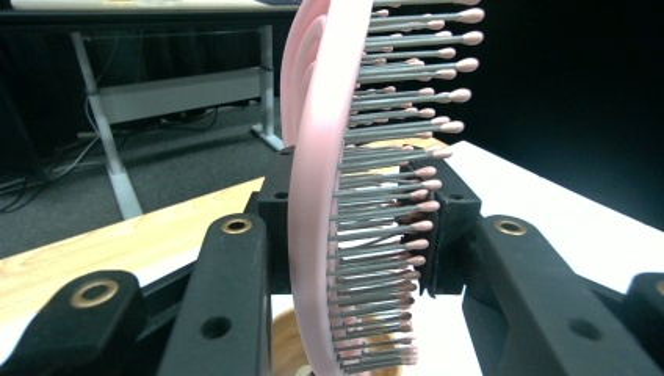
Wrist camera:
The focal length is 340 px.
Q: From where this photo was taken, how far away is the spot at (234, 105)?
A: 2.190 m
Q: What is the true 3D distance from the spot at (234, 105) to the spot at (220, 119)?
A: 0.184 m
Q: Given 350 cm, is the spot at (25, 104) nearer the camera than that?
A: Yes
